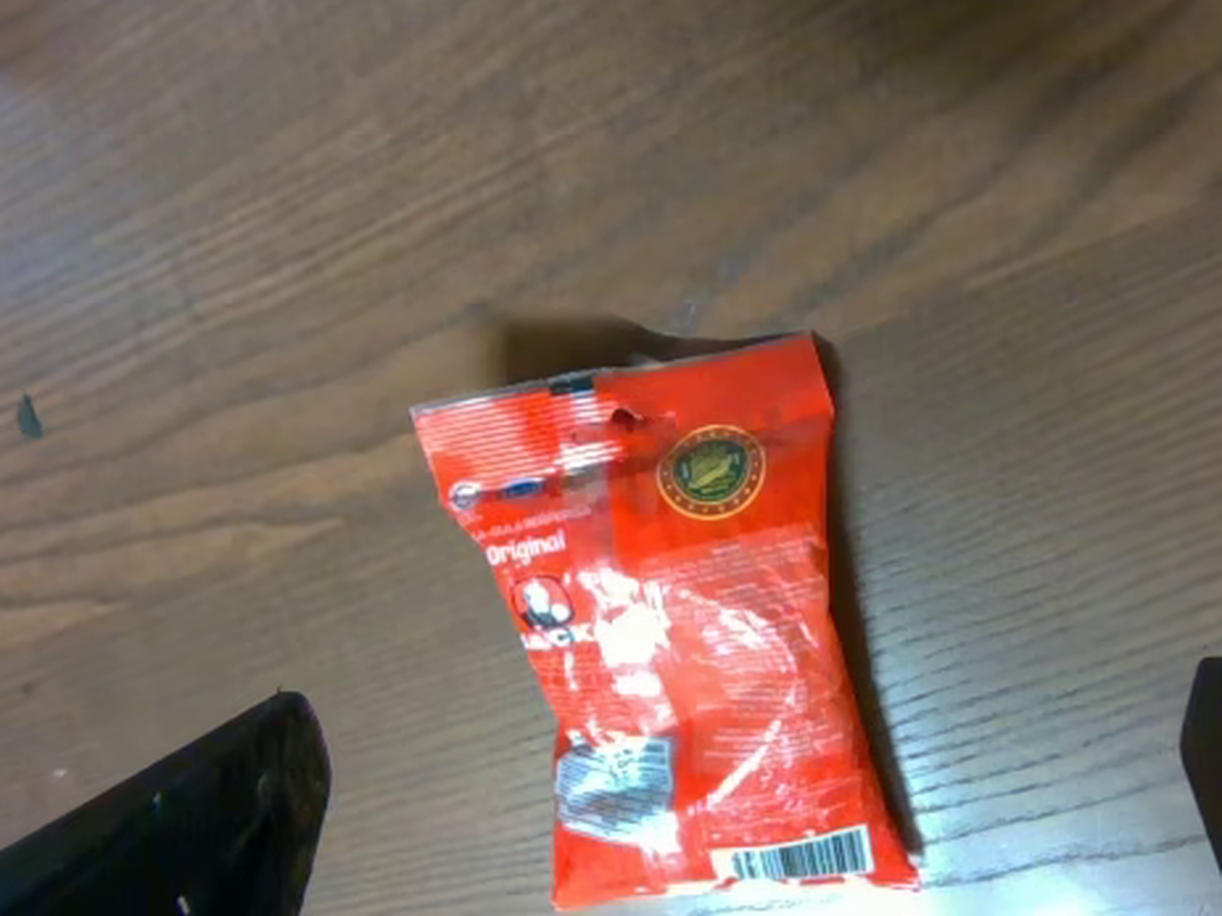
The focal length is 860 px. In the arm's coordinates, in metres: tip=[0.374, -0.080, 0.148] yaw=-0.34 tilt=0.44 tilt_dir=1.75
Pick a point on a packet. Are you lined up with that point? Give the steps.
Packet: pixel (629, 479)
Spot straight below the gripper: (857, 533)
Offset right in the picture: about -0.059 m
Offset up in the picture: about 0.017 m
Picture right, in the arm's axes = (cos(yaw), sin(yaw)) = (cos(-0.34), sin(-0.34)) = (0.943, -0.333)
Picture up, in the arm's axes = (-sin(yaw), cos(yaw)) = (0.333, 0.943)
Move = offset right * picture right + offset up * picture up = -0.059 * (0.943, -0.333) + 0.017 * (0.333, 0.943) = (-0.050, 0.036) m
Target = tip + move = (0.374, -0.080) + (-0.050, 0.036) = (0.324, -0.044) m
Distance to move = sqrt((-0.050)^2 + 0.036^2) = 0.062 m
Lined up (within 0.02 m)? 0.062 >= 0.02, so no
